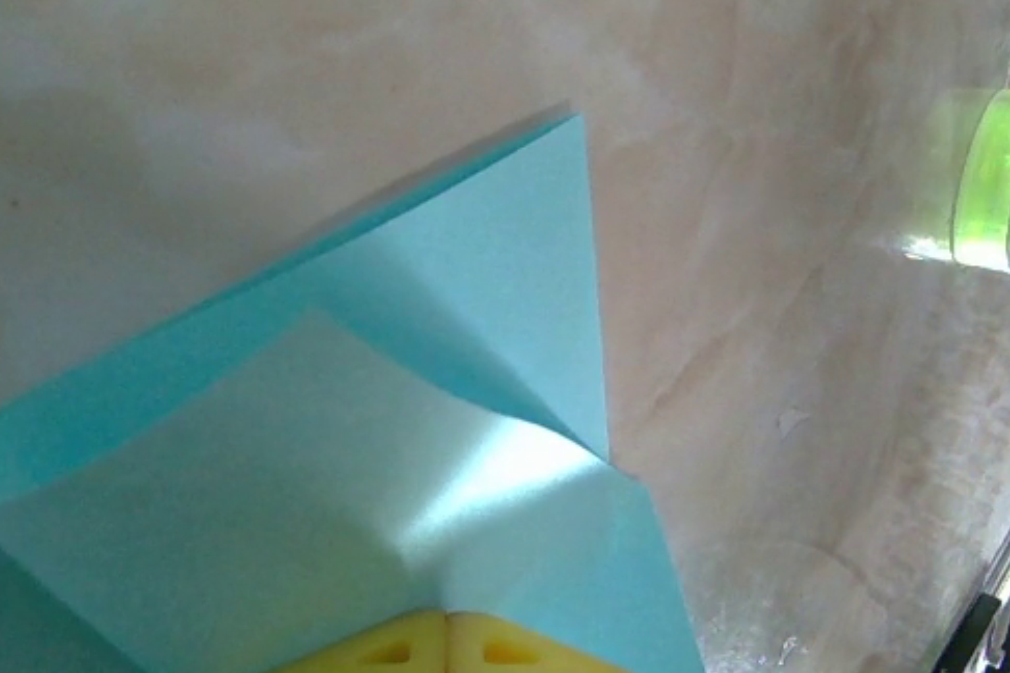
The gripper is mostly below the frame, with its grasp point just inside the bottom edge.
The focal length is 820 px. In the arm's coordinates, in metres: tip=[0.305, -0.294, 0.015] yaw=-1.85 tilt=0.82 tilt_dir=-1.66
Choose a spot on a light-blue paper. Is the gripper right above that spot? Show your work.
Light-blue paper: at (360, 441)
Where the gripper would land: (434, 648)
Gap right in the picture: about -0.012 m
Gap up in the picture: about 0.030 m
Picture right, in the arm's axes = (cos(yaw), sin(yaw)) = (cos(-1.85), sin(-1.85)) = (-0.276, -0.961)
Picture up, in the arm's axes = (-sin(yaw), cos(yaw)) = (0.961, -0.276)
Move = gap right * picture right + gap up * picture up = -0.012 * (-0.276, -0.961) + 0.030 * (0.961, -0.276) = (0.032, 0.003) m
New position = tip + move = (0.305, -0.294) + (0.032, 0.003) = (0.337, -0.291) m
Length of the move = sqrt(0.032^2 + 0.003^2) = 0.032 m
Lined up (within 0.02 m)? 0.032 >= 0.02, so no
